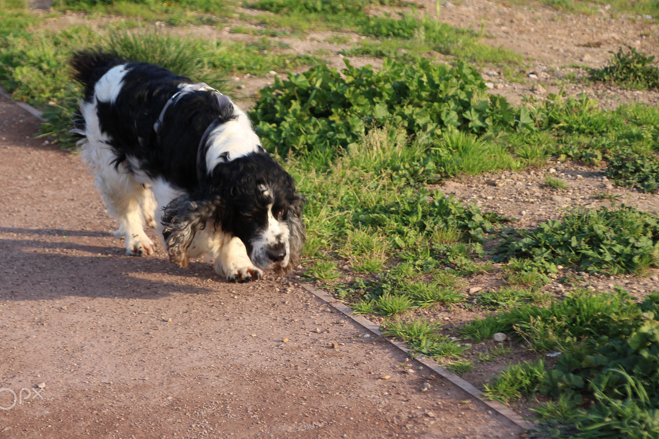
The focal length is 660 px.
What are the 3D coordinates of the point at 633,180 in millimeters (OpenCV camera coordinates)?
(2720, -350, 6036)

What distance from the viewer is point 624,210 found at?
5.12 meters

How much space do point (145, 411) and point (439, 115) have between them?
15.3ft

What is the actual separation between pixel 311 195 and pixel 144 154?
155 centimetres

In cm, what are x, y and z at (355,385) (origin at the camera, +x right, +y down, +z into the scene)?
(14, 91, 368)

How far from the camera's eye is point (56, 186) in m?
6.71

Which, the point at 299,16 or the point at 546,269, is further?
the point at 299,16

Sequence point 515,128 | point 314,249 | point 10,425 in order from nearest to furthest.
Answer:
point 10,425, point 314,249, point 515,128

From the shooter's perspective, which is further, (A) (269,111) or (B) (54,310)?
(A) (269,111)

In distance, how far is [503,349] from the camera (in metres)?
3.87

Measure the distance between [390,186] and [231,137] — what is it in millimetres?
2060

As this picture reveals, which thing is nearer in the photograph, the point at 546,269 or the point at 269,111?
the point at 546,269

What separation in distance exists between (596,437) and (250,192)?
93.5 inches

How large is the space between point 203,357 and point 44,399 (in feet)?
2.94

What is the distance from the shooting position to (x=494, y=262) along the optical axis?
4892mm

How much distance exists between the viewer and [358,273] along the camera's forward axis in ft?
16.4

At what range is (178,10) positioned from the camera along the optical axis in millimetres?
11751

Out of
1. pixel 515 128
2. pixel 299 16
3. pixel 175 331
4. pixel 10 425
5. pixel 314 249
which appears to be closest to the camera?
pixel 10 425

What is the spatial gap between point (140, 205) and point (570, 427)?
12.8ft

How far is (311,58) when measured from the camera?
9537 millimetres

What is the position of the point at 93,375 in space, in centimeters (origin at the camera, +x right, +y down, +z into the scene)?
(-136, 90, 381)

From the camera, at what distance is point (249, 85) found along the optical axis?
28.5 feet

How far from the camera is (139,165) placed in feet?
16.9
